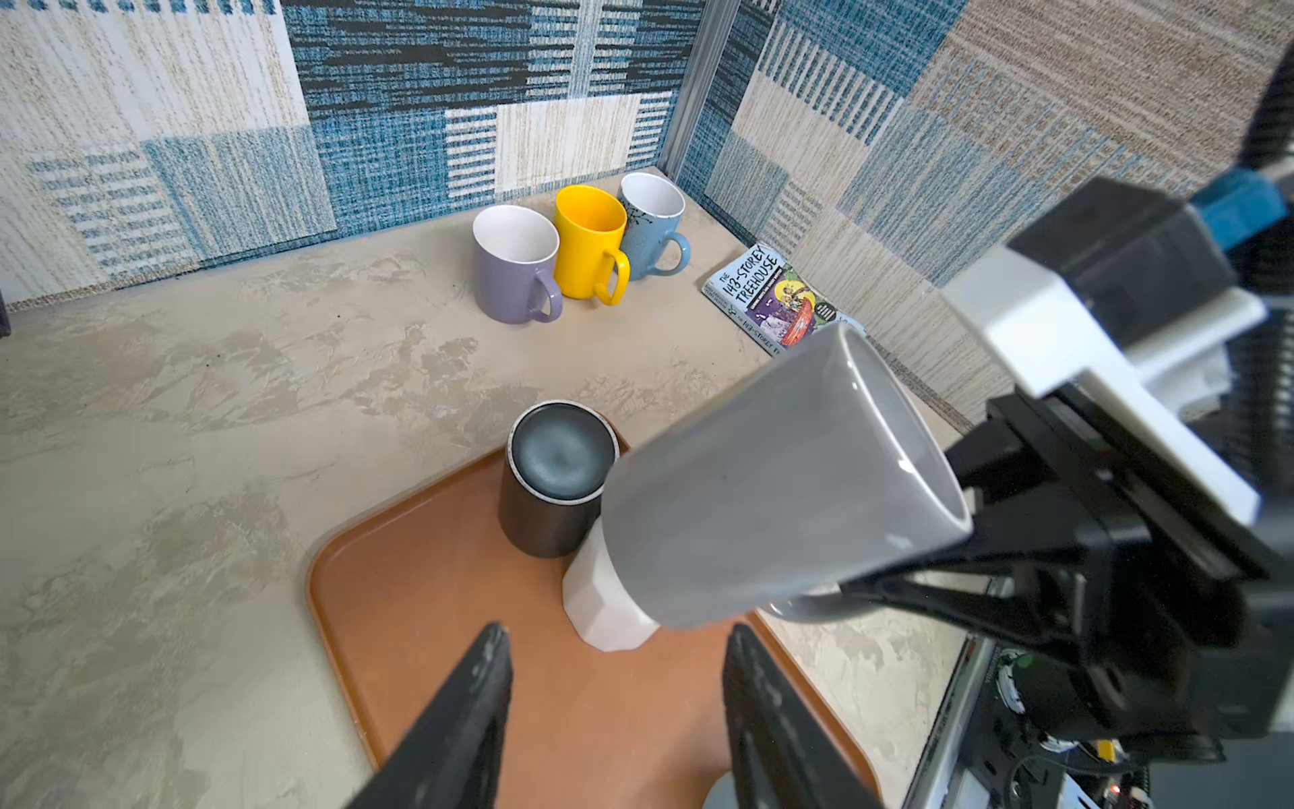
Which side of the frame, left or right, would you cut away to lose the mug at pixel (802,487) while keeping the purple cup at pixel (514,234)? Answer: Right
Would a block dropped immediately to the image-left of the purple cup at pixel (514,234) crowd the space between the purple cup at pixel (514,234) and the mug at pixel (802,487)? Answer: No
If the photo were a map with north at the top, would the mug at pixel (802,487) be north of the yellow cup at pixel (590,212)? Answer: No
